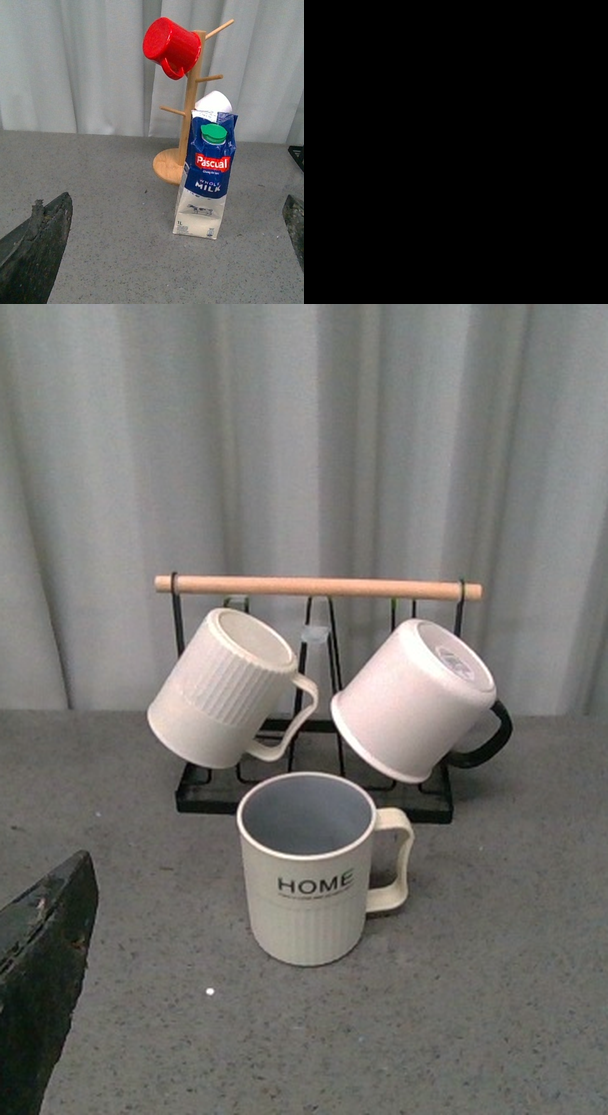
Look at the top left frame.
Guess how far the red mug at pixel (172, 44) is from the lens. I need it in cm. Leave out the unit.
37.3
